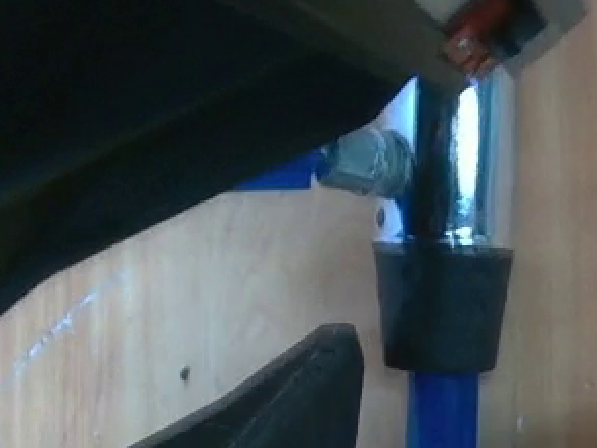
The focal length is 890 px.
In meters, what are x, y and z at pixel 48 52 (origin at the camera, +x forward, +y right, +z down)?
(0.084, -0.021, -0.015)

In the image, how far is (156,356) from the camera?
0.610 feet

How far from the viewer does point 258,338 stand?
0.177m

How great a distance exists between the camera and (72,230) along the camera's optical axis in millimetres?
108

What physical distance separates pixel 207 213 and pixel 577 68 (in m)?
0.078

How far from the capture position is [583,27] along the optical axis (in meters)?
0.158

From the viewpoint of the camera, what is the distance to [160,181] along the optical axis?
0.104m

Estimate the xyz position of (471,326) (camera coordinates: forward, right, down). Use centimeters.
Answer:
(13.8, 2.7, 1.6)

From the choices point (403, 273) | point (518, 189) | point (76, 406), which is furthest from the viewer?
point (76, 406)

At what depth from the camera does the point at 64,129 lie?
0.086m

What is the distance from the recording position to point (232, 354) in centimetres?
17.9

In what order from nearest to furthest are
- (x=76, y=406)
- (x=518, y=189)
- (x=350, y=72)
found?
(x=350, y=72), (x=518, y=189), (x=76, y=406)

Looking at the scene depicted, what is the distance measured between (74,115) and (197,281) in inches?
3.98

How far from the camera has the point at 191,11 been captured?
0.265ft

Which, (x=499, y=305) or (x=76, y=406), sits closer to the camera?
(x=499, y=305)

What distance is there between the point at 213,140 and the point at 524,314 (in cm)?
7.8

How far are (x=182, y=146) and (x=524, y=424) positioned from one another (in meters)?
0.086

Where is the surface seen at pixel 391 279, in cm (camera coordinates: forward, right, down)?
(14.1, 1.5, 0.9)

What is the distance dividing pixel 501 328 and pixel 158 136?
6.9cm

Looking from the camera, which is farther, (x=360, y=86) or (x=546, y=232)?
(x=546, y=232)

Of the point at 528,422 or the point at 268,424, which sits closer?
the point at 268,424

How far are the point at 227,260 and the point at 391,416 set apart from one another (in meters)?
0.045

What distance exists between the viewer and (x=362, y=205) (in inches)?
6.76
